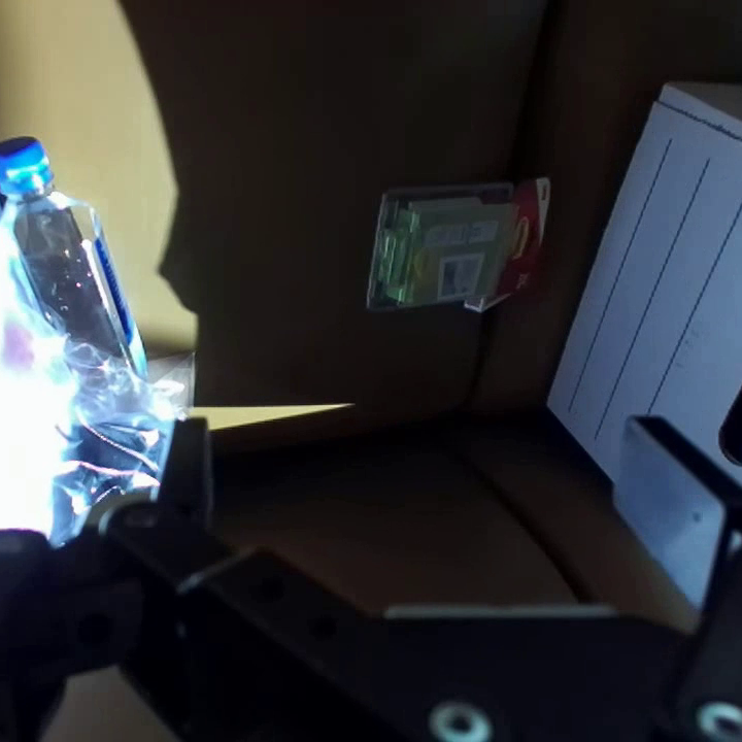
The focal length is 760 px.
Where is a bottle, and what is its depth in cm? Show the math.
Pixel: (46, 220)
Edge pixels: (4, 141), (120, 359)
Apparent size = √((120 − 4)² + (359 − 141)²) = 247 px
Physical size ≈ 13.4 cm
Distance = focal length × physical size / apparent size = 760 × 13.4 / 247 = 41.2 cm
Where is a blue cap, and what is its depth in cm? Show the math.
Pixel: (19, 161)
Edge pixels: (11, 139), (29, 193)
Apparent size = √((29 − 11)² + (193 − 139)²) = 57 px
Physical size ≈ 3.0 cm
Distance = focal length × physical size / apparent size = 760 × 3.0 / 57 = 40.0 cm
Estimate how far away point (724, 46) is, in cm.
60.7
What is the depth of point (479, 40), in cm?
54.4
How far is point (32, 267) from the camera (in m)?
0.430
